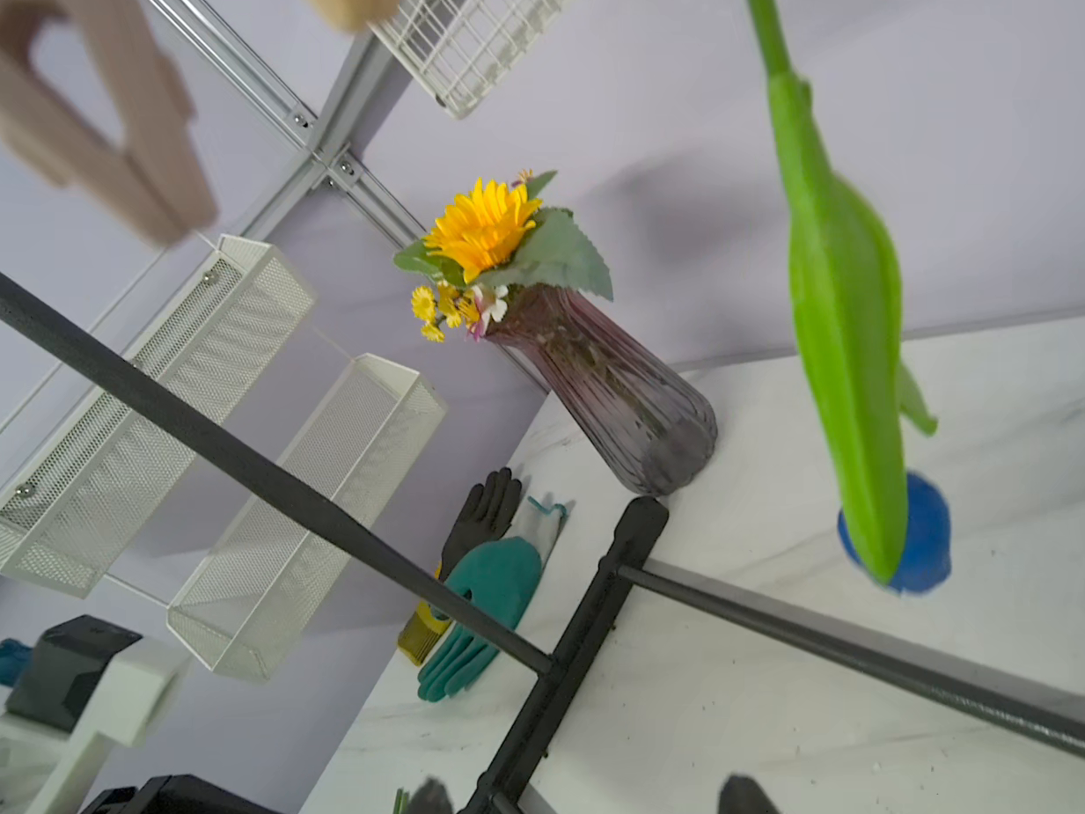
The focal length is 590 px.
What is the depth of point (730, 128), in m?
0.41
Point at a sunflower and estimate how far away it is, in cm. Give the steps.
Position in the image: (480, 228)
Opposite edges: (454, 260), (520, 184)
Size in the image = √((520 − 454)² + (260 − 184)²) = 101 px
Actual size ≈ 6.3 cm
Distance from the camera = focal length × actual size ÷ size in the image = 590 × 6.3 ÷ 101 = 36.8 cm
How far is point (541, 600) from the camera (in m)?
0.58
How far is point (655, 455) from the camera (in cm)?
50.2
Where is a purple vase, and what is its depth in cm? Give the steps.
Position in the image: (645, 418)
Opposite edges: (573, 416), (642, 347)
Size in the image = √((642 − 573)² + (416 − 347)²) = 98 px
Actual size ≈ 7.6 cm
Distance from the camera = focal length × actual size ÷ size in the image = 590 × 7.6 ÷ 98 = 45.8 cm
